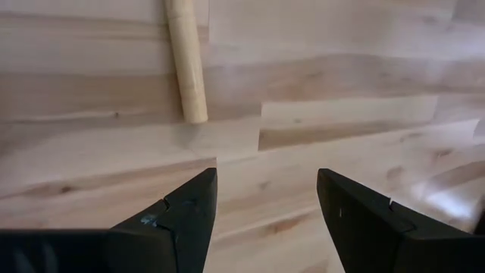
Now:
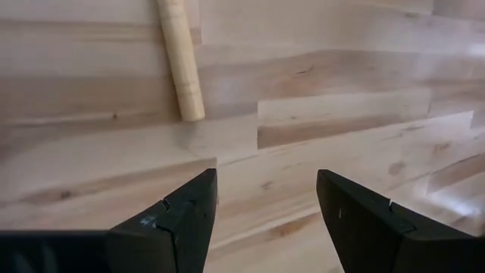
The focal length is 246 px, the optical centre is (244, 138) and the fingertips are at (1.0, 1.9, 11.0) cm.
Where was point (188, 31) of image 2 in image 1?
[195, 32]
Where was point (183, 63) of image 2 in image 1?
[189, 65]
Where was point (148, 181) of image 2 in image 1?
[148, 178]
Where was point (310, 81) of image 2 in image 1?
[317, 84]
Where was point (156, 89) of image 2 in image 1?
[160, 89]
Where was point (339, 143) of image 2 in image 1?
[340, 147]
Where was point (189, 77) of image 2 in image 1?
[193, 80]
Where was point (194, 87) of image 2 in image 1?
[198, 90]
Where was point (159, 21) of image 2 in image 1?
[166, 20]
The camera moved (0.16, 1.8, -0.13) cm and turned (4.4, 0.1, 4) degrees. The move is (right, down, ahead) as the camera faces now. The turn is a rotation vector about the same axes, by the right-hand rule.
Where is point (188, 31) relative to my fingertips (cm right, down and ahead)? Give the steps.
In image 1: (195, 32)
Lens distortion: small
Without the rotation = (195, 32) rotated by (-4.4, -0.1, -4) degrees = (190, 57)
Shift in y = 57 - 31 = 26 px
Pixels from centre = 57 - 138 = -81 px
Depth = (focal length × move down - pixels from centre × move ahead) / shift = (246 × 1.8 - (-81) × (-0.13)) / 26 = (442.8 - 10.53) / 26 = 432.27 / 26 = 16.6 cm
Right of the camera = (x - centre x) × depth / focal length = (188 - 244) × 16.6 / 246 = -3.8 cm
Down from the camera = (y - centre y) × depth / focal length = (31 - 138) × 16.6 / 246 = -7.2 cm
From the fingertips = (right, down, depth) - fingertips = (-3.8, -7.2, 16.6) - (1.0, 1.9, 11.0) = (-4.8, -9.1, 5.6) cm
Would the fingertips close on that exact spot? no
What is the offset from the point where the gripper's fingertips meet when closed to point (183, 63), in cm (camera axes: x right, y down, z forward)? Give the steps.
In image 1: (189, 65)
Lens distortion: small
Without the rotation = (189, 65) rotated by (-4.4, -0.1, -4) degrees = (185, 89)
Shift in y = 89 - 63 = 26 px
Pixels from centre = 89 - 138 = -49 px
Depth = (focal length × move down - pixels from centre × move ahead) / shift = (246 × 1.8 - (-49) × (-0.13)) / 26 = (442.8 - 6.37) / 26 = 436.43 / 26 = 16.8 cm
Right of the camera = (x - centre x) × depth / focal length = (183 - 244) × 16.8 / 246 = -4.2 cm
Down from the camera = (y - centre y) × depth / focal length = (63 - 138) × 16.8 / 246 = -5.1 cm
From the fingertips = (right, down, depth) - fingertips = (-4.2, -5.1, 16.8) - (1.0, 1.9, 11.0) = (-5.2, -7.0, 5.8) cm
Would the fingertips close on that exact spot? no
